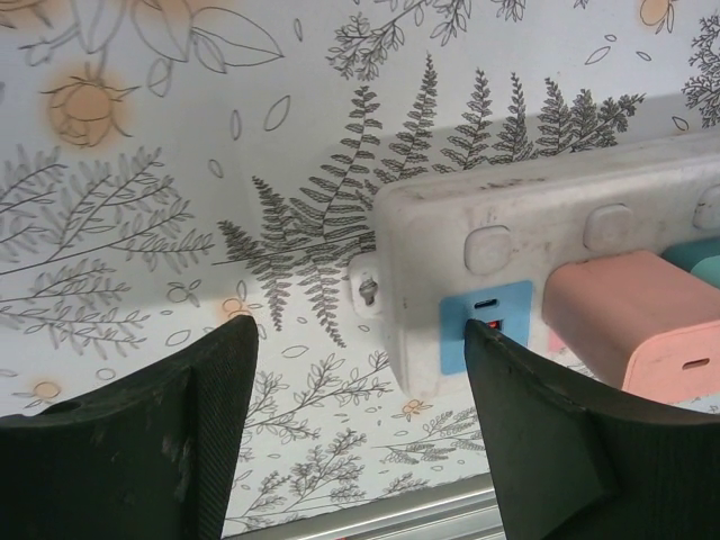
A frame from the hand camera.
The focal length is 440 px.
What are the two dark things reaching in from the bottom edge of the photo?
gripper fingers
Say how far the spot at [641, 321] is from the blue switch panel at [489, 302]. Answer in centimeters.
4.5 cm
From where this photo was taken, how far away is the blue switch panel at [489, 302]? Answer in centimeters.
15.0 cm
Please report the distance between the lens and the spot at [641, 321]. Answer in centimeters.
11.9 cm
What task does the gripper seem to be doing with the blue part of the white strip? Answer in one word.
pressing
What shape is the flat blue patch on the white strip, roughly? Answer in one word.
square
